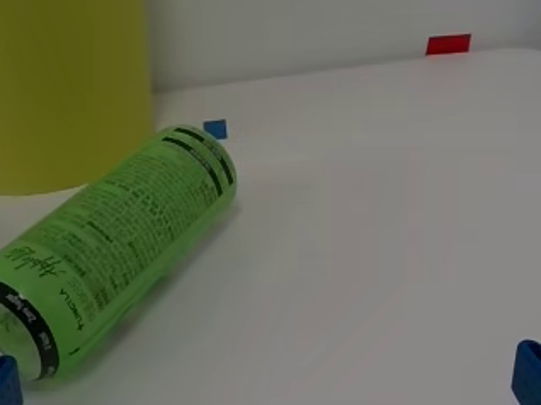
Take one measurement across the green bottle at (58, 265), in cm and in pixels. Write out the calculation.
Actual span ≈ 6.3 cm
Edges: (24, 231), (117, 324)
Span in pixels = sqrt((117 - 24)^2 + (324 - 231)^2) = 132 px
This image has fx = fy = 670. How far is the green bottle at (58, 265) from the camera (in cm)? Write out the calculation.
Depth = focal length * actual span / span in pixels = 670 * 6.3 / 132 = 32.0 cm
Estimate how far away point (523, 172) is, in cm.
45.2
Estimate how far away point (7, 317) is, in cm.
27.7
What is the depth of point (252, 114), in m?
0.570
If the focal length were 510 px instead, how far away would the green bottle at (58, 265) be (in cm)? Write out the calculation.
Depth = focal length * actual span / span in pixels = 510 * 6.3 / 132 = 24.3 cm
